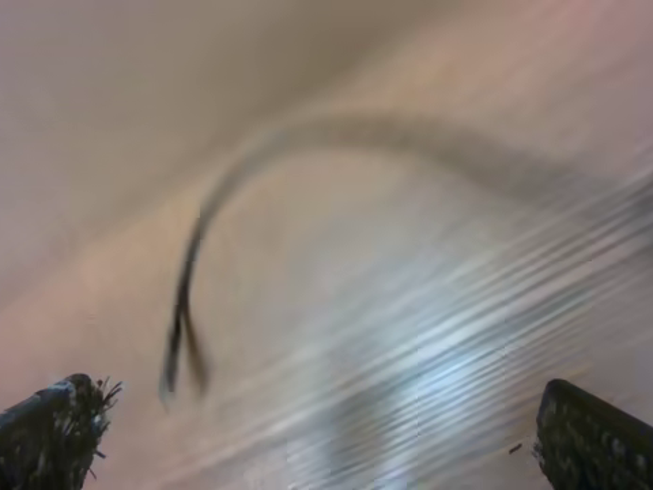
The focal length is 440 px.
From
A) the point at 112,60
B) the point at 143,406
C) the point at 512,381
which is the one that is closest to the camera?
the point at 512,381

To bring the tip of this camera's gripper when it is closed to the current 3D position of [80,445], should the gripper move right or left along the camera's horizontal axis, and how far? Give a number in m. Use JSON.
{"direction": "left", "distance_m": 0.048}

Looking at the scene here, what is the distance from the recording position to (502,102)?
22.1 cm

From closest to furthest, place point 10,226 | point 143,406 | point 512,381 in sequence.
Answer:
point 512,381 < point 143,406 < point 10,226

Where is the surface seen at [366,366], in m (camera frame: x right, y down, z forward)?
(0.018, 0.056, 0.204)

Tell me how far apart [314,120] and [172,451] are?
0.192 metres

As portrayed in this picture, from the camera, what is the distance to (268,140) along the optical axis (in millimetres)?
260

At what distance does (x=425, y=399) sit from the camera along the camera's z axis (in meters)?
0.192

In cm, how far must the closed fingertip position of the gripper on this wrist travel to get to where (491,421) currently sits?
11.6

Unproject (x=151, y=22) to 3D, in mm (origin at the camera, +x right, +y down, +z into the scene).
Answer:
(-79, -100, 197)

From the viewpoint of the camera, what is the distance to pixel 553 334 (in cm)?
18.4

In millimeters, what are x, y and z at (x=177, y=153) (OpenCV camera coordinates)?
(-90, -56, 267)

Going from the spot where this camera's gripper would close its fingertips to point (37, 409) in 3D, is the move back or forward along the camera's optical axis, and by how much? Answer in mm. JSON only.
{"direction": "back", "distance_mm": 20}

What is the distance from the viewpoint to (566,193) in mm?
198

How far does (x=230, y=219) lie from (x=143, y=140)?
0.067 metres

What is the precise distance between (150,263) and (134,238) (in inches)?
0.88

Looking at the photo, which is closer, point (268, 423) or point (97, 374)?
point (268, 423)

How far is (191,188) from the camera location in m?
0.267

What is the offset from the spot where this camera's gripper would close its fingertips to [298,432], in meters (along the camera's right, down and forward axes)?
(-0.013, 0.052, 0.109)

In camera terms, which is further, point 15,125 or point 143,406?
point 143,406

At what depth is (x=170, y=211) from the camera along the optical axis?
0.267 m

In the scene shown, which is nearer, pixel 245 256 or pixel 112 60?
pixel 112 60

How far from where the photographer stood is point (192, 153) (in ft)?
0.890

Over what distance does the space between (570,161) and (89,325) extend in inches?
10.81

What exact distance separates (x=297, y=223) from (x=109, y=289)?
124 mm

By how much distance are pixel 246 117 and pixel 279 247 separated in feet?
0.284

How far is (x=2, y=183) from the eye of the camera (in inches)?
9.17
